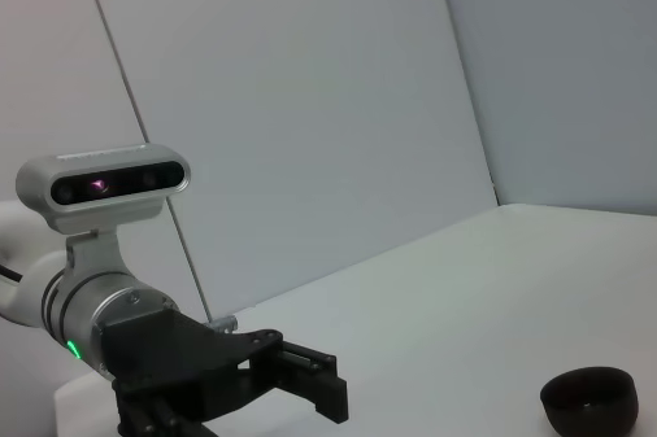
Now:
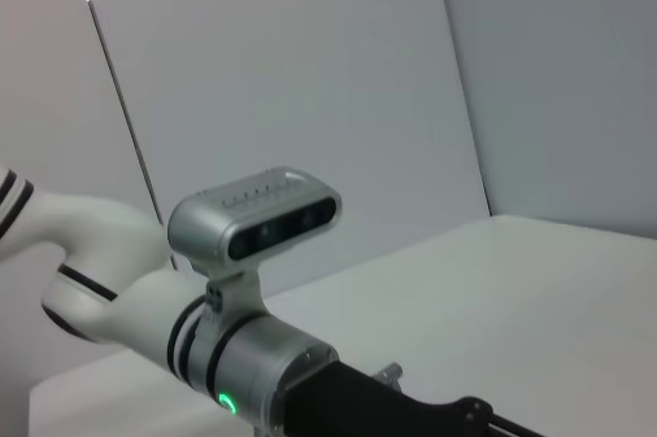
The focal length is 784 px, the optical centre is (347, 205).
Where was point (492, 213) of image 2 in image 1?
[500, 203]
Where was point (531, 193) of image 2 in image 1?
[537, 181]
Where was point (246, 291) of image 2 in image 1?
moved
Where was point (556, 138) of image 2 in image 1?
[560, 124]
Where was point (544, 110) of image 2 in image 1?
[547, 98]
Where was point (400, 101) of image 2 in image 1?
[405, 96]
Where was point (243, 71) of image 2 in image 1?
[250, 70]
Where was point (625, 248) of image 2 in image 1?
[633, 228]
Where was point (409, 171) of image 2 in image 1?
[416, 164]
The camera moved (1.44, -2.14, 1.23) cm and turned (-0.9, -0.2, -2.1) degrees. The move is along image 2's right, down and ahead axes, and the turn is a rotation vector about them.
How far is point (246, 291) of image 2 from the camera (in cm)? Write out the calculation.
Same point in image 1: it moved, so can't triangulate
Depth ≈ 45.0 cm
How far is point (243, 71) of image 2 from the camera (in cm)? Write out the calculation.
Same point in image 1: (250, 70)
Lens distortion: small
Without the rotation = (250, 70) rotated by (0.9, 0.2, 2.1) degrees = (258, 54)
Disparity in y = 54 - 71 = -17 px
Pixels from centre = 54 - 205 = -151 px
Depth = (focal length · move down - pixels from centre · move ahead) / disparity = (784 · (-2.14) - (-151) · 1.23) / (-17) = (-1677.76 - (-185.73)) / (-17) = -1492.03 / (-17) = 87.8 cm
